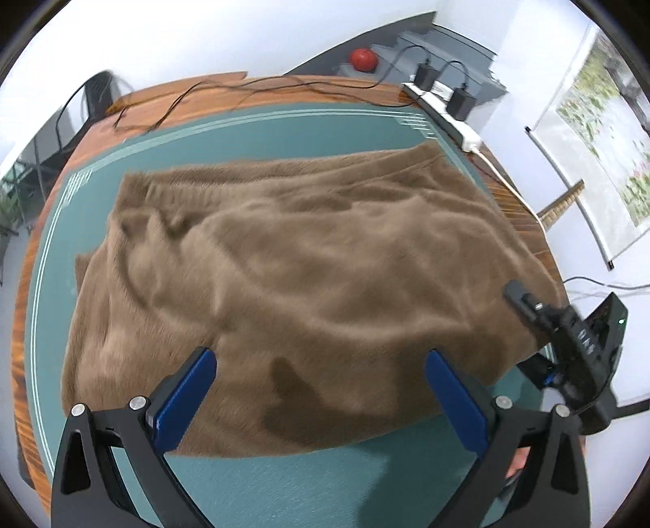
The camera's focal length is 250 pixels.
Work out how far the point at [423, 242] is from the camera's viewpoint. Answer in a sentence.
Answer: The point at [423, 242] sits 207 mm from the camera.
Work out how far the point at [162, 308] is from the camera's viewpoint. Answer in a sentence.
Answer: The point at [162, 308] sits 161 mm from the camera.
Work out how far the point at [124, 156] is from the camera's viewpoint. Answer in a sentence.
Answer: The point at [124, 156] sits 279 mm from the camera.
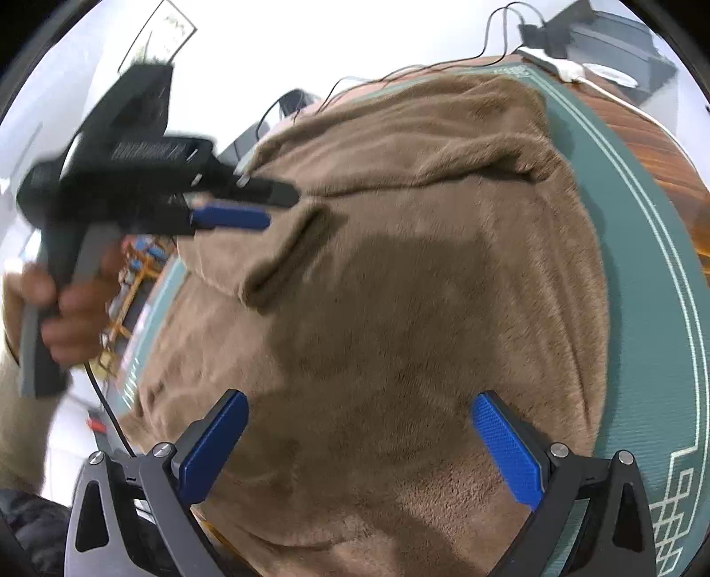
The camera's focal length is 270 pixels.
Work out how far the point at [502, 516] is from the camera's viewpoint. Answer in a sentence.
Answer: The point at [502, 516] sits 86 mm from the camera.
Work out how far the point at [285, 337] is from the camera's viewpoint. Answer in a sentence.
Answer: The point at [285, 337] sits 202 mm from the camera.
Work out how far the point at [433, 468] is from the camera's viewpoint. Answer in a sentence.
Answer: The point at [433, 468] sits 114 mm from the camera.
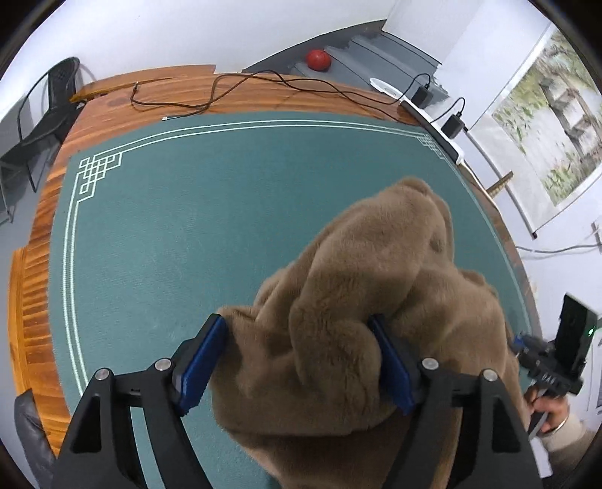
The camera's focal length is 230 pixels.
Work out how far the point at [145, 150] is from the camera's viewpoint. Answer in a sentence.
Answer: The point at [145, 150] sits 224 mm from the camera.
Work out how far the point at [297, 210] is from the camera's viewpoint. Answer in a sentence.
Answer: The point at [297, 210] sits 244 mm from the camera.
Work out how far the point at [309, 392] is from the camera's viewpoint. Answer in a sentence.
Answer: The point at [309, 392] sits 87 mm from the camera.
